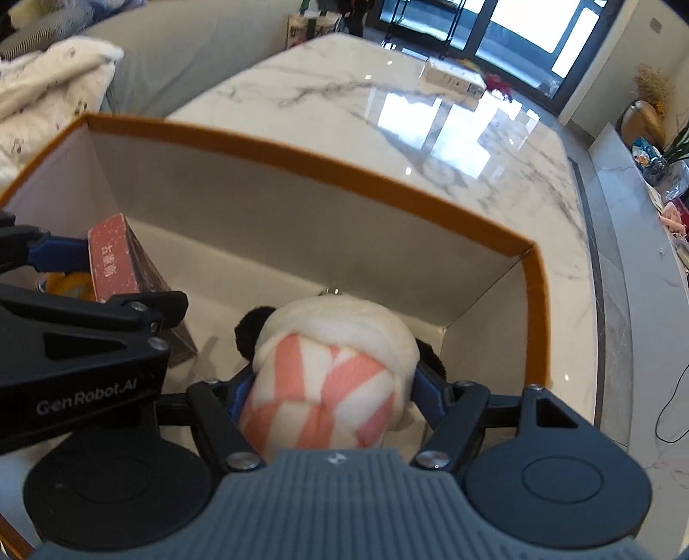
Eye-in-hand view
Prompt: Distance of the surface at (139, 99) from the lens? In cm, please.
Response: 56.3 centimetres

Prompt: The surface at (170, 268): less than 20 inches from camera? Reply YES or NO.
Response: YES

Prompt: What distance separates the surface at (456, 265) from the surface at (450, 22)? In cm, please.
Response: 247.6 centimetres

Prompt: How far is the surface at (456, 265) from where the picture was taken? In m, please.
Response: 0.166 metres

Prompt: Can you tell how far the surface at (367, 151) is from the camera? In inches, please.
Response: 12.8 inches

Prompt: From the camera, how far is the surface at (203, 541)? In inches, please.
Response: 1.3 inches

